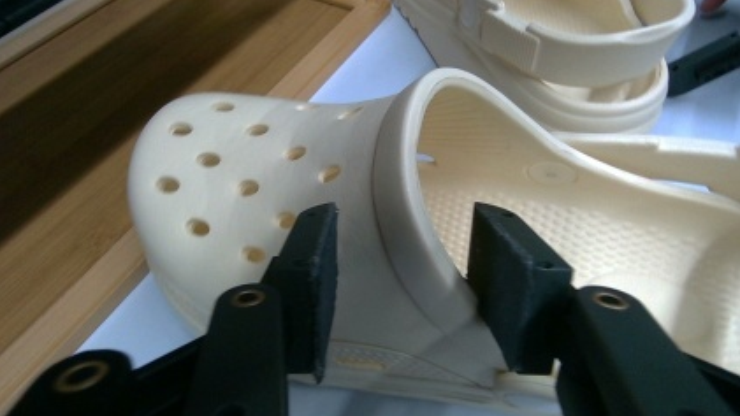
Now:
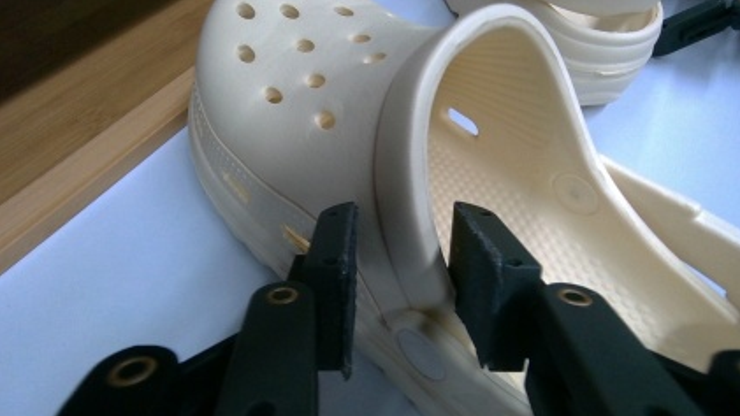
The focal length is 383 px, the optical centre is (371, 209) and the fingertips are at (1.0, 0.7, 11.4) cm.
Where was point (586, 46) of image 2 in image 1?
[583, 119]
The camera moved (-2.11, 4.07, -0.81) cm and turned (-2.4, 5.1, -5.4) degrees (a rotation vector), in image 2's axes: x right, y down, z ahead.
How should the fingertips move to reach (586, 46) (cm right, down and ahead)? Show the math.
In image 1: (583, 119)
Lens distortion: small
Corrected for the turn = (583, 119) rotated by (2.4, -5.1, 5.4) degrees = (550, 124)
Shift in y = 124 − 46 = 78 px
Pixels from centre = 124 − 209 = -85 px
Depth = (focal length × move down − pixels from centre × move ahead) / shift = (383 × 4.07 − (-85) × (-0.81)) / 78 = (1558.81 − 68.85) / 78 = 1489.96 / 78 = 19.1 cm
Right of the camera = (x − centre x) × depth / focal length = (586 − 371) × 19.1 / 383 = 10.7 cm
Down from the camera = (y − centre y) × depth / focal length = (46 − 209) × 19.1 / 383 = -8.1 cm
From the fingertips = (right, down, depth) − fingertips = (10.7, -8.1, 19.1) − (1.0, 0.7, 11.4) = (9.7, -8.8, 7.7) cm
Would closing now pinch that exact spot? no
